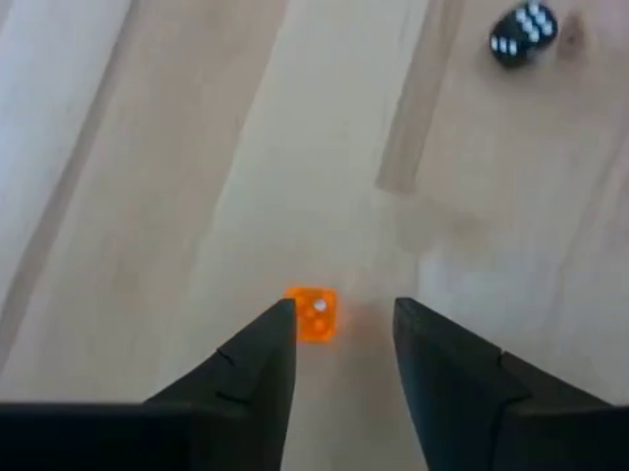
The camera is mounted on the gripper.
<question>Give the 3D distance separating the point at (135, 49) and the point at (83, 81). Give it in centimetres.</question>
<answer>2.0</answer>
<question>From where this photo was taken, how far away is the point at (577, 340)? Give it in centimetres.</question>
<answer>12.1</answer>
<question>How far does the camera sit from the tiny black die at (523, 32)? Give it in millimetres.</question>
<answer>123</answer>
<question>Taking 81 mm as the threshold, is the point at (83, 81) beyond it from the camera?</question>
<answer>yes</answer>
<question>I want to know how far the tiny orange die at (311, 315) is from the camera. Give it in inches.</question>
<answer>4.5</answer>
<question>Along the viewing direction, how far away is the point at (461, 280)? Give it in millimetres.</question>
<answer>124</answer>
